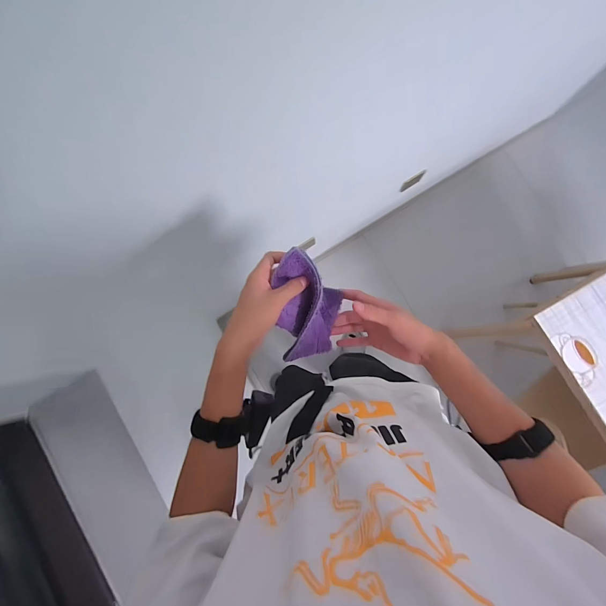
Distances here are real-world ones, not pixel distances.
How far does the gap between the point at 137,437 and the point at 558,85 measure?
189.0cm

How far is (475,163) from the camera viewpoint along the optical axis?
1.35 metres

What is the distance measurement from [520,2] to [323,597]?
1.61 meters

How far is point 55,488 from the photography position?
0.56 m

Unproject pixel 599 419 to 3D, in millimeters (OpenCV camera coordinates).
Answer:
(673, 265, 688)

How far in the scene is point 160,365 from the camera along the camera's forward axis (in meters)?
0.83

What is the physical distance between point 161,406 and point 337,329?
0.61 m

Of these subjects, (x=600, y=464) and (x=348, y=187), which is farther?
(x=348, y=187)

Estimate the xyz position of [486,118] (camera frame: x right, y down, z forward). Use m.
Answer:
(0.748, -0.754, 1.237)

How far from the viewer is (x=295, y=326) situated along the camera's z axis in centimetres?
40.2

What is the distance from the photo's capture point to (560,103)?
4.080 ft

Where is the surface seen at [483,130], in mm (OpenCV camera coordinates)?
(751, -718, 1262)

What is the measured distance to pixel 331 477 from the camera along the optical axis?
275 mm

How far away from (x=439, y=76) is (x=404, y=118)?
186 mm

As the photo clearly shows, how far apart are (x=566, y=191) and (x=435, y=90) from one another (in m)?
0.76

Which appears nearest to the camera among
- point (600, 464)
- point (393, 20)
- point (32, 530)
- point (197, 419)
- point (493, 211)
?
point (197, 419)

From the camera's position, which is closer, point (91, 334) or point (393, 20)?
point (91, 334)

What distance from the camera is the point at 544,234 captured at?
4.475 ft

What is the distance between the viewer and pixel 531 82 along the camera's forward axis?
1.17 metres

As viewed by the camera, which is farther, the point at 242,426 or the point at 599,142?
the point at 599,142

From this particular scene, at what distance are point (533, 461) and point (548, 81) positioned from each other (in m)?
1.48

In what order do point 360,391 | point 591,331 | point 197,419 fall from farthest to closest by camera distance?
point 591,331, point 360,391, point 197,419

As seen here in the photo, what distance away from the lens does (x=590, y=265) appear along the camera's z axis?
3.908ft
